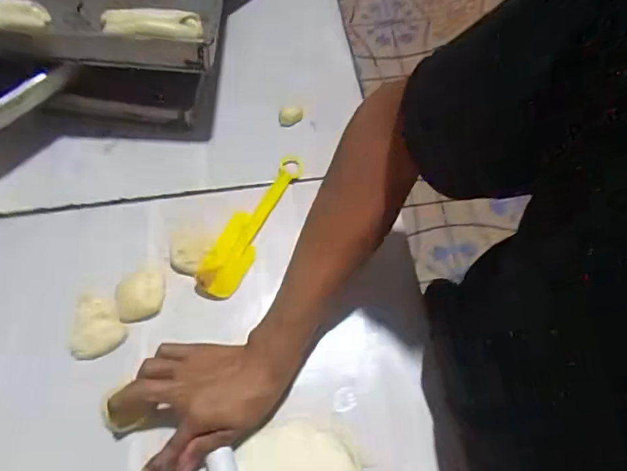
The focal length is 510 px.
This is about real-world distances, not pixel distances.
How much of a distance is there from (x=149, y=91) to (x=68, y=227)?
24.0cm

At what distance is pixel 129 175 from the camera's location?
612 mm

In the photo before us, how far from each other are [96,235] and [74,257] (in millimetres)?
62

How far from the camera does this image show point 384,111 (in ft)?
1.344

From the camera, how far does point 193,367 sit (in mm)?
462

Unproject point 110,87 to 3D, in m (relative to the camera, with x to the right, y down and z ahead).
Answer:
(-0.226, -0.165, 0.561)

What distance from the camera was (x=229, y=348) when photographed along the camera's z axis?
48.8 cm

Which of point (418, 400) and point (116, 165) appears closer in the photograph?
point (418, 400)

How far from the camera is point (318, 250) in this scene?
439 mm

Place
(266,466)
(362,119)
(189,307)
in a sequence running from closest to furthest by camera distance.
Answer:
1. (362,119)
2. (266,466)
3. (189,307)

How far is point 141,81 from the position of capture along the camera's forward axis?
55.7 centimetres

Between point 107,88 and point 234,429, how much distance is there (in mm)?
389

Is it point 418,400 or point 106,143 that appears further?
point 106,143

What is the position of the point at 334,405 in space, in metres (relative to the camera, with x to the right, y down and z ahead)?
(0.021, 0.168, 0.504)

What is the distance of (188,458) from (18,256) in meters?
0.390

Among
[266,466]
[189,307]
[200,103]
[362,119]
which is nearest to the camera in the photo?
[362,119]

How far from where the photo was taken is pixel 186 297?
20.99 inches

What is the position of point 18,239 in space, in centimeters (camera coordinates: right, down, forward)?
(-38.8, 0.6, 65.6)

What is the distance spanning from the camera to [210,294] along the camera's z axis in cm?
53.3

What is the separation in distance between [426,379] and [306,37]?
61.2 centimetres

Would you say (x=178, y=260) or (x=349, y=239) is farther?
(x=178, y=260)

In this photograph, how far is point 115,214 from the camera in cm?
61.8

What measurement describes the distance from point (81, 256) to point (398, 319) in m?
0.434
